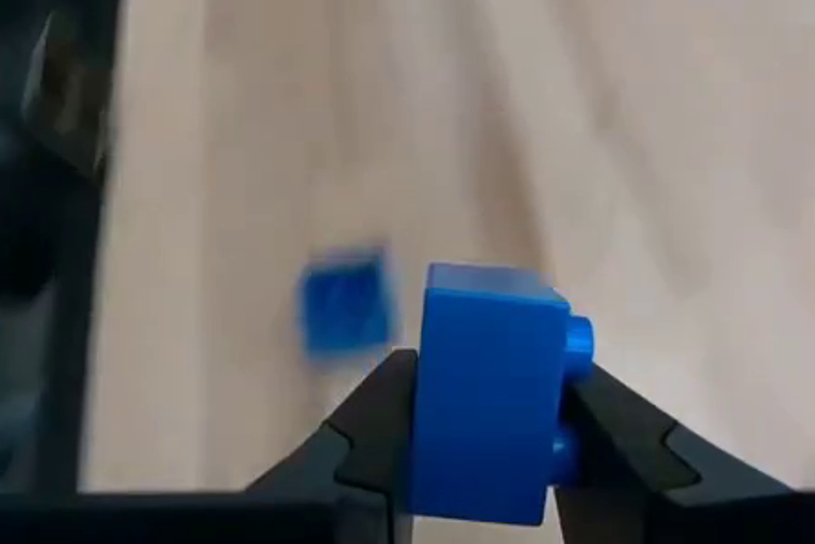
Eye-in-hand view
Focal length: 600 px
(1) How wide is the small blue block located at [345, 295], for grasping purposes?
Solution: 1.3 inches
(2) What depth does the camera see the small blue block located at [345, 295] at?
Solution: 8.6 inches
